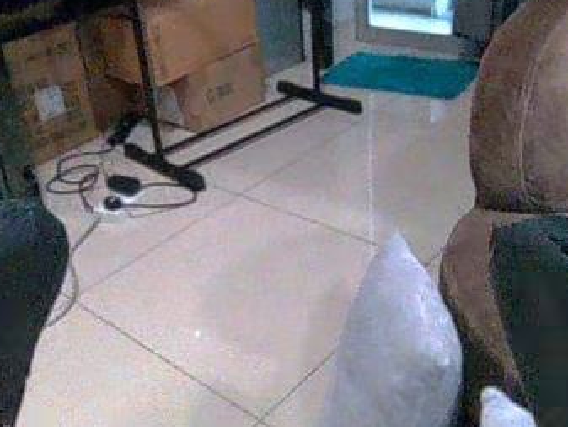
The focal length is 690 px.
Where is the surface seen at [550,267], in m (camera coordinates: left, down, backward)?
(-0.033, 0.007, -0.088)

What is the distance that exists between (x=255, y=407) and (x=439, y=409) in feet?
1.592

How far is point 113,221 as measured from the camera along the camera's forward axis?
1.756 meters

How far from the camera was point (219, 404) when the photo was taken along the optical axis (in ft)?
3.989

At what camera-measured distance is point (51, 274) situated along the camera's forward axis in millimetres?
103

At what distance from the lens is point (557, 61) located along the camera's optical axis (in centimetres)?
92.2

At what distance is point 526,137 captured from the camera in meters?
0.930

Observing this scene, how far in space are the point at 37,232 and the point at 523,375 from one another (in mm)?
71

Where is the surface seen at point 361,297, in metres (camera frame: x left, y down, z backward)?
(-0.101, 0.110, -0.914)

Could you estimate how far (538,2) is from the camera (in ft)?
3.176

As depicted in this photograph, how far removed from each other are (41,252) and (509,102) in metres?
0.912

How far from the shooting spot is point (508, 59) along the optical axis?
938mm

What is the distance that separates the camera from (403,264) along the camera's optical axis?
0.910 meters

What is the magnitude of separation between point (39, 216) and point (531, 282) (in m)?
0.067

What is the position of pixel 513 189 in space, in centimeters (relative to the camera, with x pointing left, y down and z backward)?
(-31.3, -3.3, -96.7)

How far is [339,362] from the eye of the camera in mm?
924
